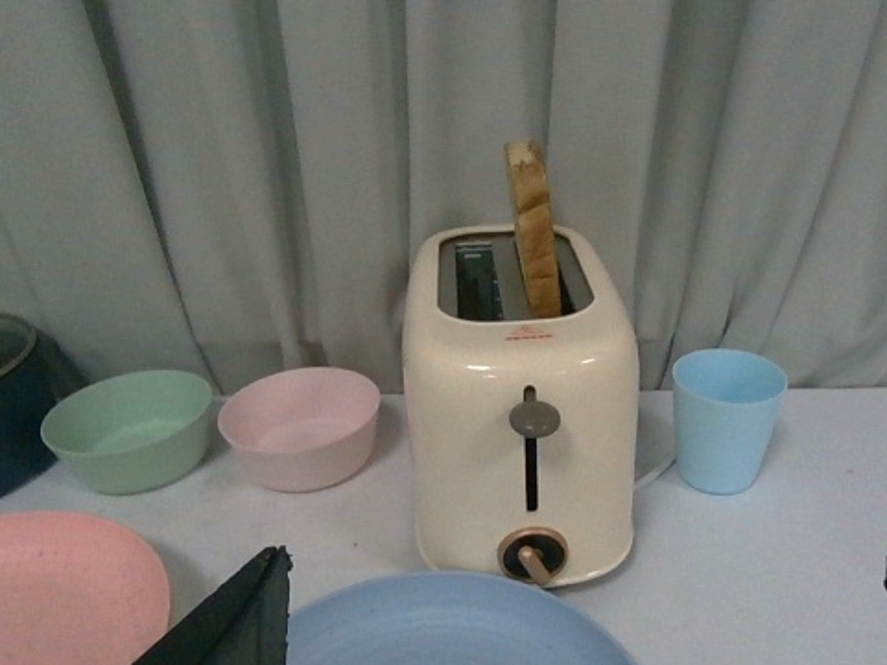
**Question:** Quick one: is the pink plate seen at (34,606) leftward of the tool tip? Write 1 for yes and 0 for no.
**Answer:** 1

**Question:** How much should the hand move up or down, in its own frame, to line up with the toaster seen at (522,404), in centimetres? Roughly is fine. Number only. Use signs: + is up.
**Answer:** -12

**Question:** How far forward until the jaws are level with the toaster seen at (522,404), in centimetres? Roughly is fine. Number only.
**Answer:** 23

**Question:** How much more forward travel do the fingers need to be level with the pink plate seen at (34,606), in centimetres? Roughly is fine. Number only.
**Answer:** 23

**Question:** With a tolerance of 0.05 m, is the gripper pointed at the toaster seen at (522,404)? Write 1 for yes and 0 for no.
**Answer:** 0

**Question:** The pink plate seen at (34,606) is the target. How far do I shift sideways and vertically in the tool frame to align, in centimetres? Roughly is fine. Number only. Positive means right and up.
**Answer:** (-29, -26)

